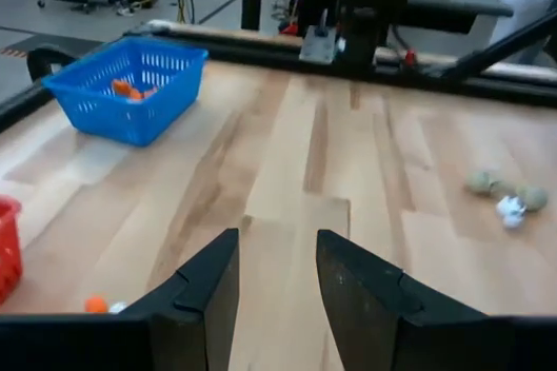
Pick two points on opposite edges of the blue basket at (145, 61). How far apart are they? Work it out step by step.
Actual size ≈ 14.6 cm
Opposite edges: (53, 75), (191, 102)
Apparent size = √((191 − 53)² + (102 − 75)²) = 141 px
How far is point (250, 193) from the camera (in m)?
0.30
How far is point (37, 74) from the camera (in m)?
0.46
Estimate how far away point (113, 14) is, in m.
3.56
